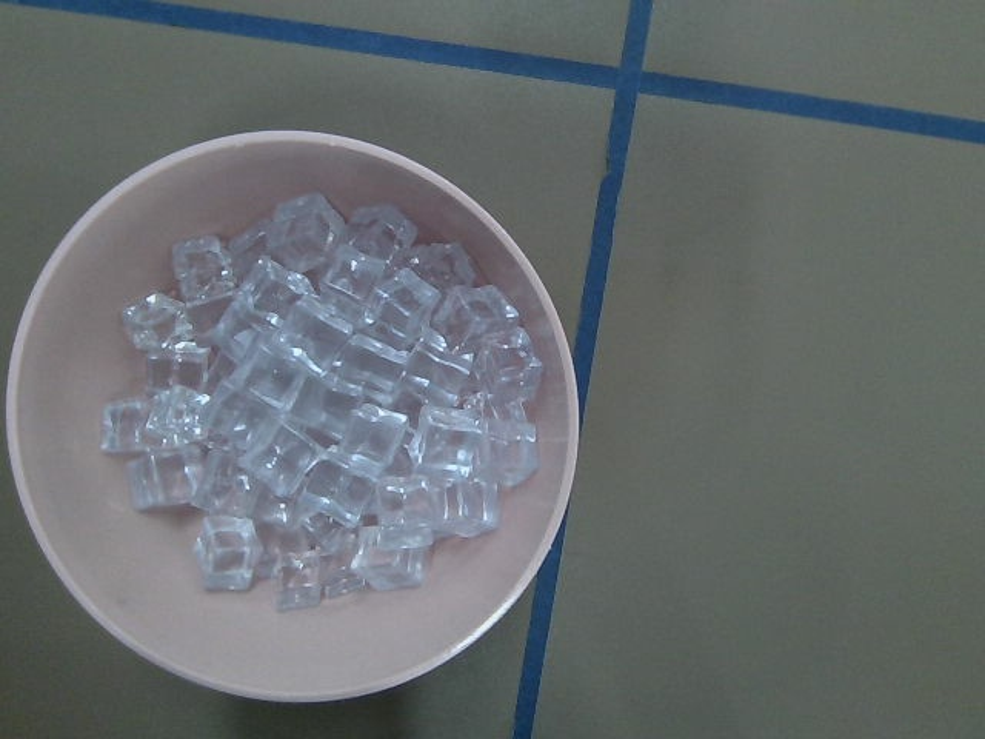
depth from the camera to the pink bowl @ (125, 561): 28.0 cm
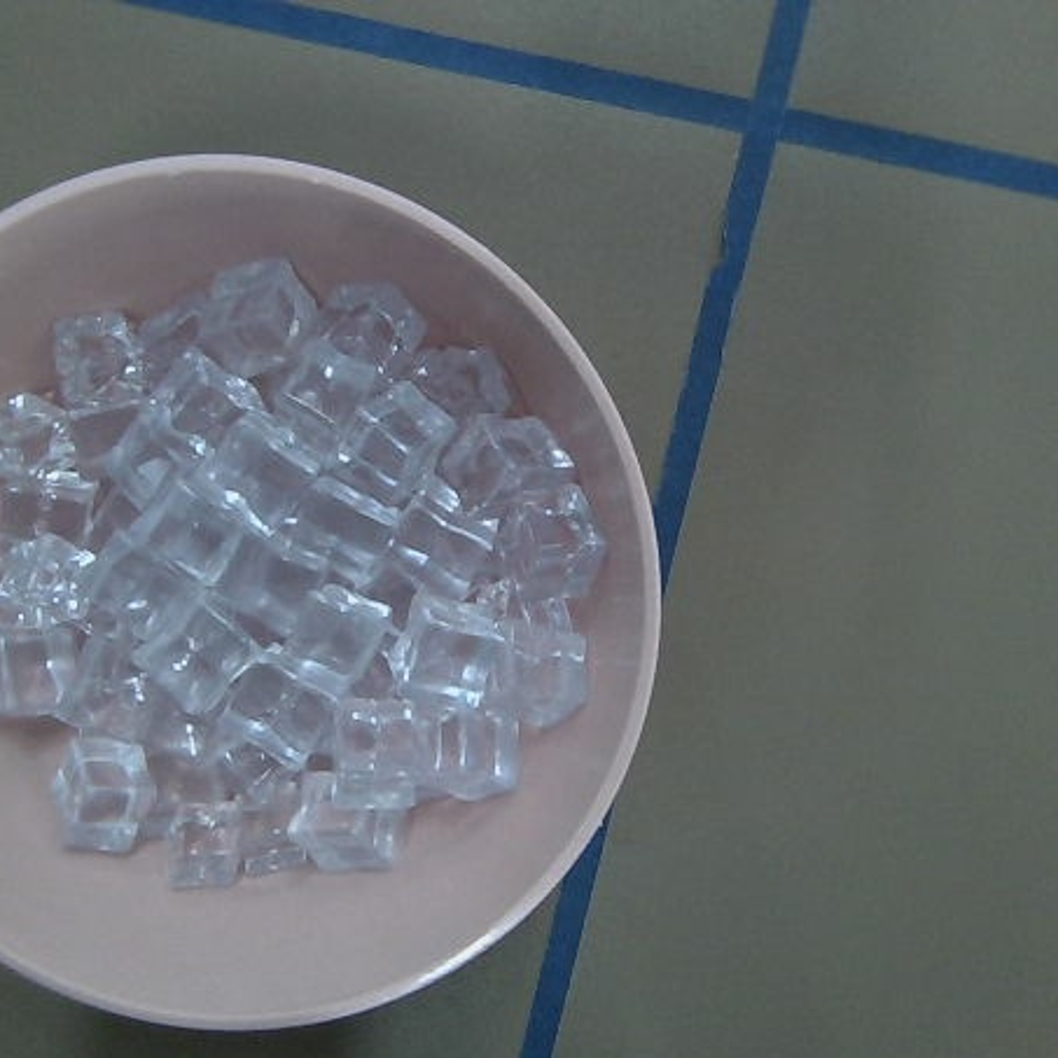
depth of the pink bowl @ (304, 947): 28.3 cm
